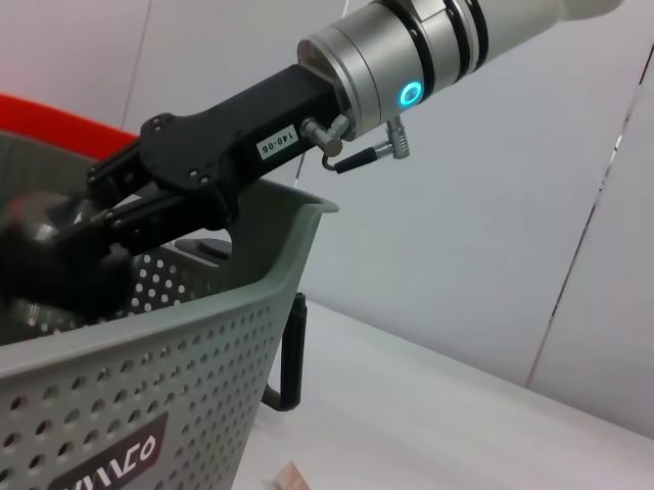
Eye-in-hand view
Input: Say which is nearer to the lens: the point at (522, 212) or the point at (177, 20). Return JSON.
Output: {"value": "point at (522, 212)"}
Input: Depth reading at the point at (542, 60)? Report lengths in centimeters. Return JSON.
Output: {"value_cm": 77.0}
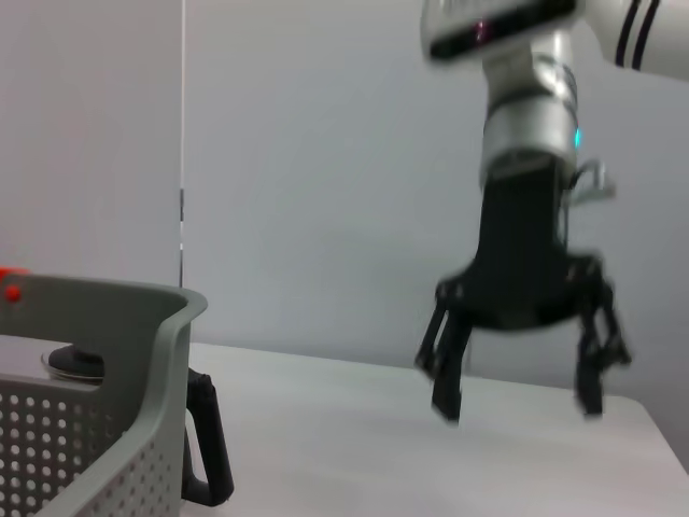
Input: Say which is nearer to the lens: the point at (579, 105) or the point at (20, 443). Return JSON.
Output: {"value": "point at (20, 443)"}
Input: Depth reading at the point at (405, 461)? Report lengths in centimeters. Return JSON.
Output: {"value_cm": 57.1}
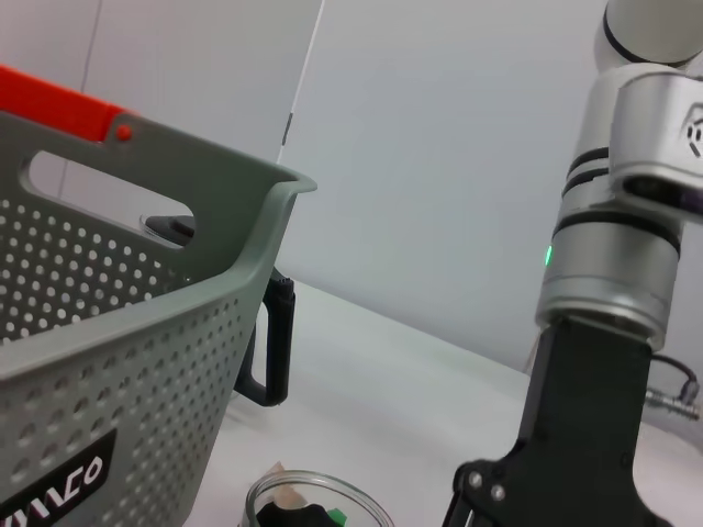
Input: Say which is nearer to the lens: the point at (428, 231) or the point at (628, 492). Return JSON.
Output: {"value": "point at (628, 492)"}
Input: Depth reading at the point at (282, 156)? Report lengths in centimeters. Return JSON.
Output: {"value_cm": 85.3}
